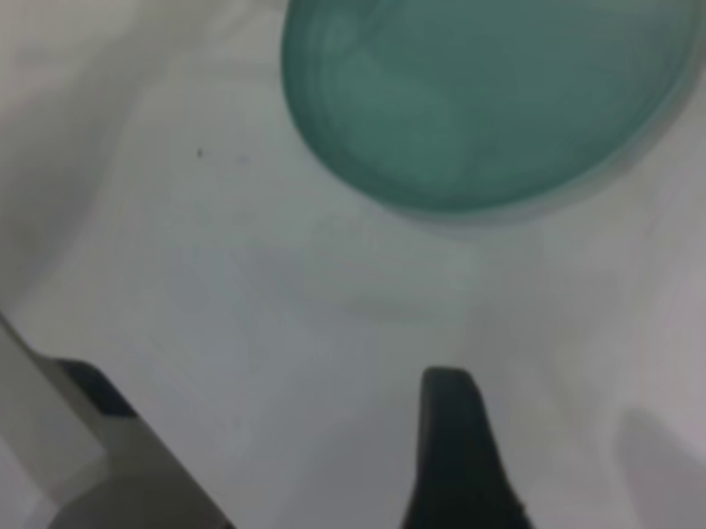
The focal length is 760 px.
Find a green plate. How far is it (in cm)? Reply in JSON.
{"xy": [493, 65], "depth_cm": 36.2}
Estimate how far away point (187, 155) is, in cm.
45.0
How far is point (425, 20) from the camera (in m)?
0.384
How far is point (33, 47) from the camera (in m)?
0.548
